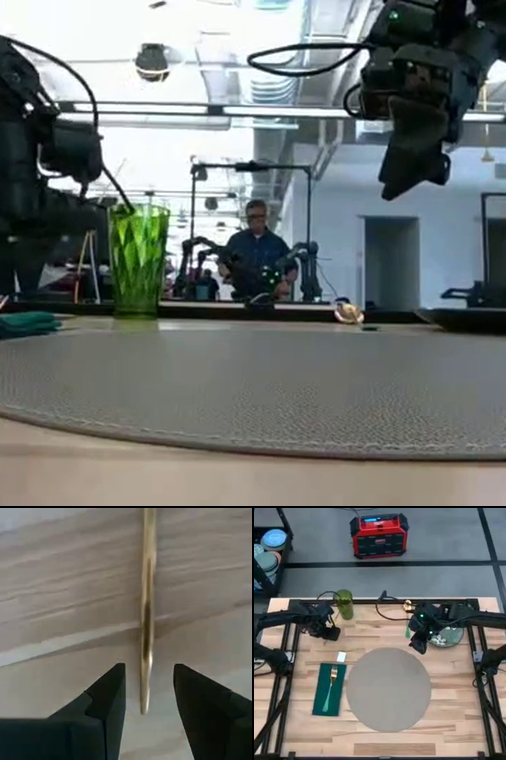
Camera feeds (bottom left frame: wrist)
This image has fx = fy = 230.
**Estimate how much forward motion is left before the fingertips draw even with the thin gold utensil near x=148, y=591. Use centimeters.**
3 centimeters.

